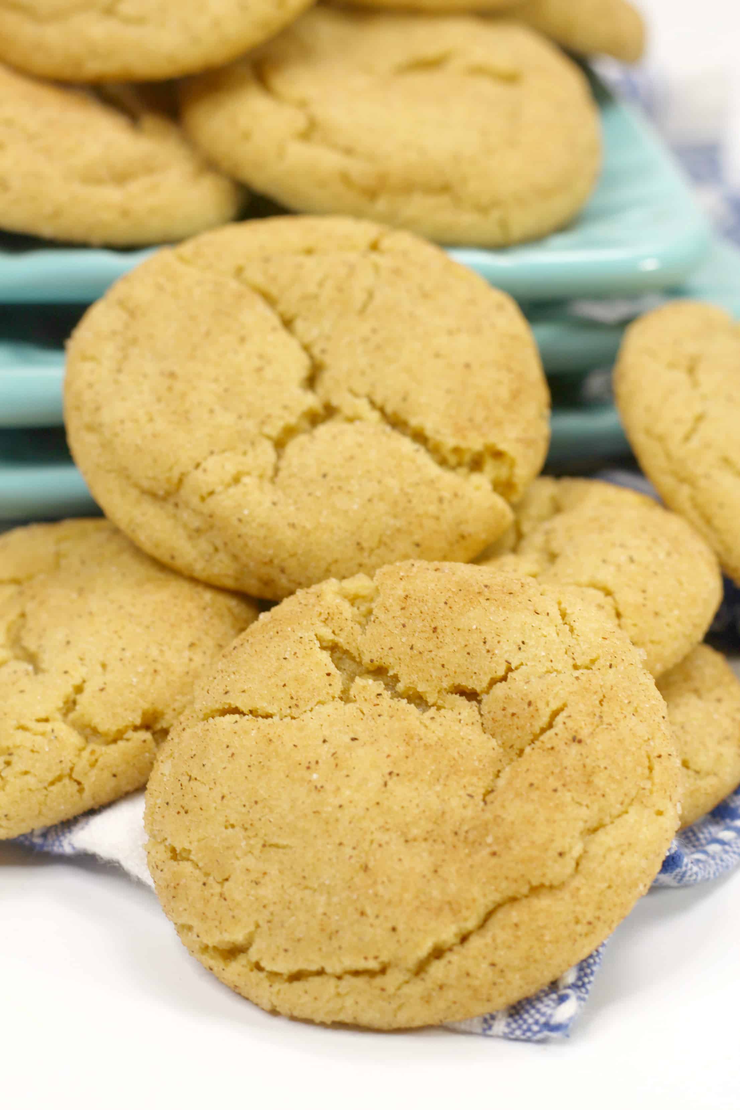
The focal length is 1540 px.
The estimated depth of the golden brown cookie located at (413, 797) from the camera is 0.208 m.
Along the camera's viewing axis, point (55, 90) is 0.284 m out.
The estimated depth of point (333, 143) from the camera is 0.280 m.
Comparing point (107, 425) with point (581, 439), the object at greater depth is point (581, 439).
